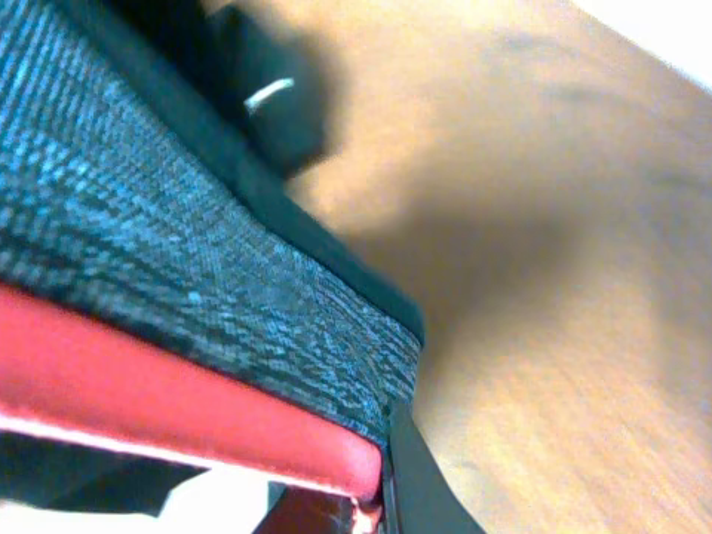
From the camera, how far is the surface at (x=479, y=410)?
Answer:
35.4 centimetres.
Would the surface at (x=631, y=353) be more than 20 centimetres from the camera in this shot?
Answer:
Yes.
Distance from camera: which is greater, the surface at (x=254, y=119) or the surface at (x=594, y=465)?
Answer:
The surface at (x=254, y=119).
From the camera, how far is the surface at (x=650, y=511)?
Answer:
31.0 centimetres.
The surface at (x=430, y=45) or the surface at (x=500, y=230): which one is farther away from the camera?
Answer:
The surface at (x=430, y=45).
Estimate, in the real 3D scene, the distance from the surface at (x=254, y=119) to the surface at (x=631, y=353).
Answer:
37.3 centimetres.
